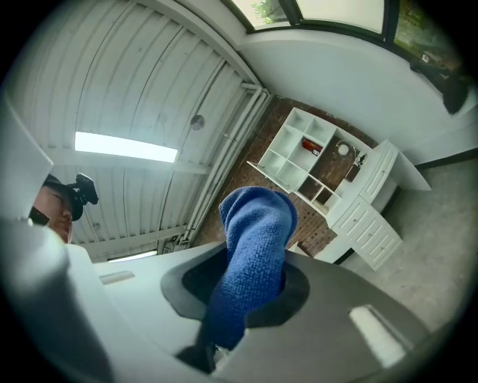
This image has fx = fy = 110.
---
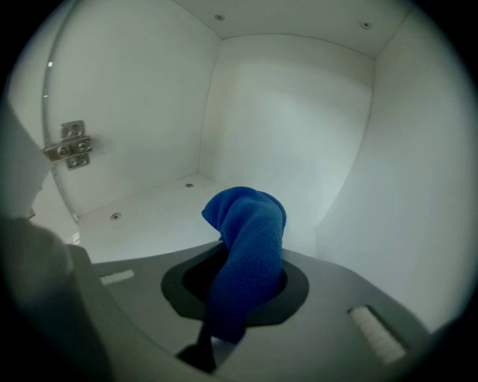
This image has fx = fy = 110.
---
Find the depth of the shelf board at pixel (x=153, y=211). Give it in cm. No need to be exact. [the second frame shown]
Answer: About 13 centimetres.
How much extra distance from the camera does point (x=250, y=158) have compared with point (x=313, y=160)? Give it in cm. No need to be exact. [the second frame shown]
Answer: About 4 centimetres.
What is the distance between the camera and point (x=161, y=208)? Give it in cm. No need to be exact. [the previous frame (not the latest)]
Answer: About 213 centimetres.
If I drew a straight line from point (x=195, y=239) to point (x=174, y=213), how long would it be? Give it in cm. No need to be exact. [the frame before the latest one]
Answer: About 115 centimetres.
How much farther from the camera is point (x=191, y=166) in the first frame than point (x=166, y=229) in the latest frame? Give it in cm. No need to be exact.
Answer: 188 centimetres.
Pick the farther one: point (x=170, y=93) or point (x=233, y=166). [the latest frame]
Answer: Point (x=233, y=166).
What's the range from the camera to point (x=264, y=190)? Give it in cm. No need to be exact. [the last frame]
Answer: About 20 centimetres.
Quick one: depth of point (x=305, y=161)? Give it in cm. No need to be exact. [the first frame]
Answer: About 151 centimetres.
